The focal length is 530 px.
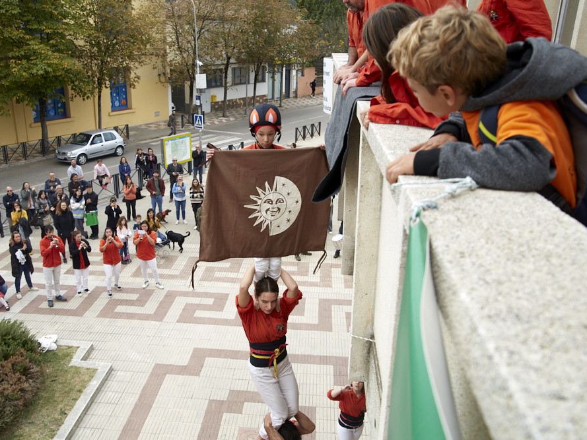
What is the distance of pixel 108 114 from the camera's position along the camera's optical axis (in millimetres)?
32869

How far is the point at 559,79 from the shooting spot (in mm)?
2126

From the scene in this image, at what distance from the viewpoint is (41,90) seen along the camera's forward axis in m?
25.2

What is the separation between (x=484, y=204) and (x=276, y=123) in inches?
159

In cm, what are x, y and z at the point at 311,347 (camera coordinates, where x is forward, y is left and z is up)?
(1128, -39, -269)

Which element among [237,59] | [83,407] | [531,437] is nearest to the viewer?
[531,437]

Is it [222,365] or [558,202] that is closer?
[558,202]

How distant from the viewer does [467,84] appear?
226cm

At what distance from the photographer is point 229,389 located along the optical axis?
389 inches

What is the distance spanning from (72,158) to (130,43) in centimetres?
707

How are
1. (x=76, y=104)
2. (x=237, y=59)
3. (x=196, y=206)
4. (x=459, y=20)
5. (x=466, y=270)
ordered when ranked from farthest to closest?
(x=237, y=59)
(x=76, y=104)
(x=196, y=206)
(x=459, y=20)
(x=466, y=270)

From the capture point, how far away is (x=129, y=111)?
3433 cm

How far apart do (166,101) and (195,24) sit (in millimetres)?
8615

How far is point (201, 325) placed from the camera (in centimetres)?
1193

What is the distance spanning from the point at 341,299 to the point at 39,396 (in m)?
7.05

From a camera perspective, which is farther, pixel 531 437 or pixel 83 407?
pixel 83 407

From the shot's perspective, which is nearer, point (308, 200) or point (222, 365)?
point (308, 200)

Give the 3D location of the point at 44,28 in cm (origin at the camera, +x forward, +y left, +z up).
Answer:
(2336, 1103, 848)

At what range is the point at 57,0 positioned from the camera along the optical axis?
2399 cm

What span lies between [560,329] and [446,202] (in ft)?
2.58

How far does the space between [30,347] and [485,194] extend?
1027 cm

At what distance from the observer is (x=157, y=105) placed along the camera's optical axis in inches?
1430

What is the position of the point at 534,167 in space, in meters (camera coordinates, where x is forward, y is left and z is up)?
(2.03, -0.91, 0.20)
